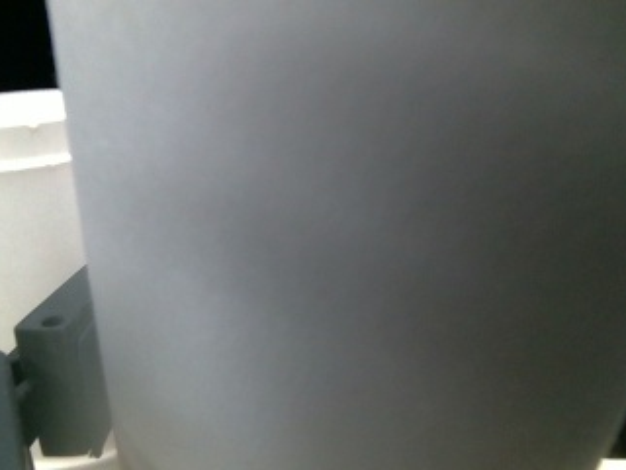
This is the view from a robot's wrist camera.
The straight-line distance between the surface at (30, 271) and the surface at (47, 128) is 39 millimeters.
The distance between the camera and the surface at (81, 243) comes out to 117 millimeters.
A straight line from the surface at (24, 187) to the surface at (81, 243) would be 21 millimeters long.
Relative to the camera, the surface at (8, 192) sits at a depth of 104 millimeters.
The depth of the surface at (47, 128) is 105 millimeters.
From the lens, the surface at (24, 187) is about 105 millimeters away.
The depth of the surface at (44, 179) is 106 millimeters.
